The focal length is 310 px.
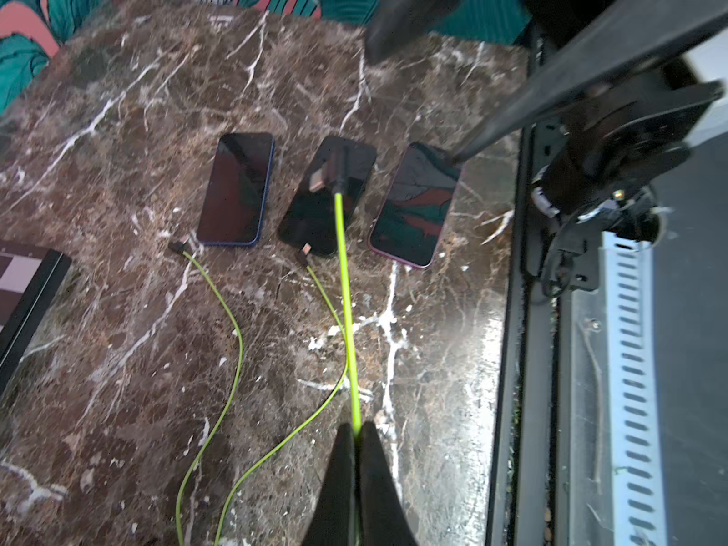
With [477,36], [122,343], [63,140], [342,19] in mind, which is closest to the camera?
[122,343]

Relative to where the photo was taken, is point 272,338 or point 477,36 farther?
point 477,36

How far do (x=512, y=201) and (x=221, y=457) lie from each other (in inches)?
14.96

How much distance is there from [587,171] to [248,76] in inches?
17.29

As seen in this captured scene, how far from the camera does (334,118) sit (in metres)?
0.40

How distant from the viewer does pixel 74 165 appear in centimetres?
38.4

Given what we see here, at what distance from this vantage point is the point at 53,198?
0.37m

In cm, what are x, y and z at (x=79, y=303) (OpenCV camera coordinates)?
(-30.2, 3.0, 31.9)

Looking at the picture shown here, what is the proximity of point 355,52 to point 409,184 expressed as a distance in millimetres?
241

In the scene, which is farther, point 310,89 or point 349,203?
point 310,89

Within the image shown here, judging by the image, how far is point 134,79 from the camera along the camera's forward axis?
439 mm

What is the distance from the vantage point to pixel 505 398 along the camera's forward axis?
28.1 cm

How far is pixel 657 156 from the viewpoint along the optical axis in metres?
0.23

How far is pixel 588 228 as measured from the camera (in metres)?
0.33

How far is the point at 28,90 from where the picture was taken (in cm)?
43.6

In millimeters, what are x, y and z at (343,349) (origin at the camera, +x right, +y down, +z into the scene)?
(-20, 68, 298)

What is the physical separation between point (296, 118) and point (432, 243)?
246 mm
